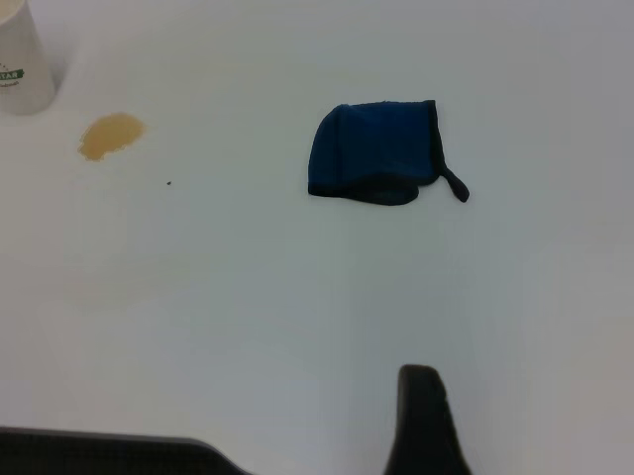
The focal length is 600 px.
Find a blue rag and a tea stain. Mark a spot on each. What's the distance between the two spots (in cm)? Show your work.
Blue rag: at (377, 150), depth ≈ 60.7 cm
Tea stain: at (113, 133), depth ≈ 63.6 cm
Gap across the image ≈ 27.6 cm
Depth gap = 63.6 − 60.7 = 2.9 cm
Straight-line distance = √(gap across the image² + depth gap²) = √(27.6² + 2.9²) = 27.8 cm
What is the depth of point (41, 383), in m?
0.494
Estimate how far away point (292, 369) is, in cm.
49.8
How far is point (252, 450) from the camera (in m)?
0.463
